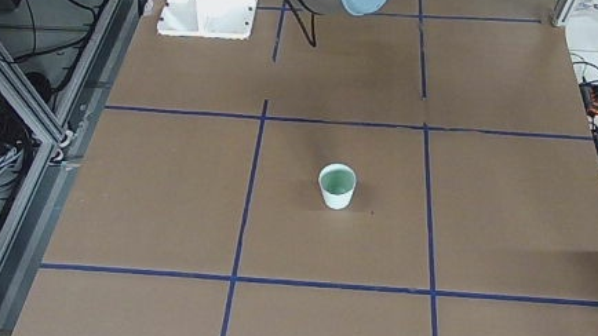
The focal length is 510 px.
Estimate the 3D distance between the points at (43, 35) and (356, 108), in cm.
188.4
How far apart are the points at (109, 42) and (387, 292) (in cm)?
211.1
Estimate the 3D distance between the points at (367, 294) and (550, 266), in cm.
38.1
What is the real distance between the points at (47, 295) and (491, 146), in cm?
100.4
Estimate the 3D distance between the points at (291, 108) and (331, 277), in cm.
44.2
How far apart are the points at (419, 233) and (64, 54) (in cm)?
199.8
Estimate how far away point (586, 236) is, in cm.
107.8
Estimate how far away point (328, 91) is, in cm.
130.3
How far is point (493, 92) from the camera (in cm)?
130.3
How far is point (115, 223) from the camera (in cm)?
109.2
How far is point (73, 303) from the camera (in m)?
0.993
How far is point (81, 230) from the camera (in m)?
1.083
